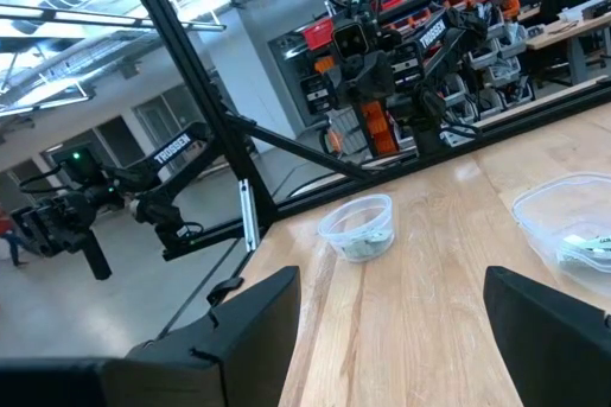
the rounded-square tub seen at (609, 237) separation from fingertips	31.7 centimeters.
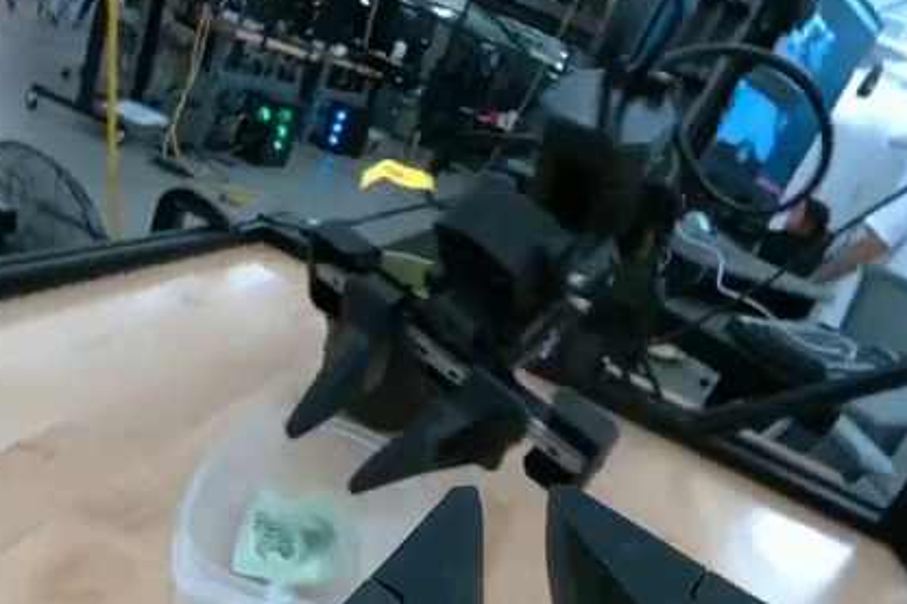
the pale green sachet seen at (286, 539) separation from fingertips	26.3 centimeters.
